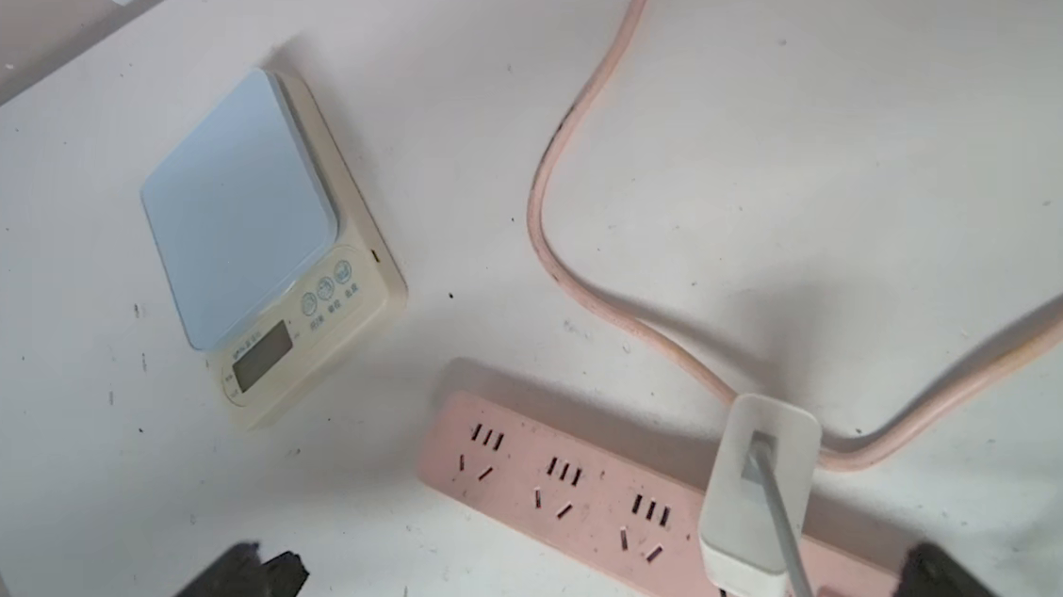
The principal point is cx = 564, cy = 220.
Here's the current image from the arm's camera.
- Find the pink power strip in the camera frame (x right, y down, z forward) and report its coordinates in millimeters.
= [-21, 116, 300]
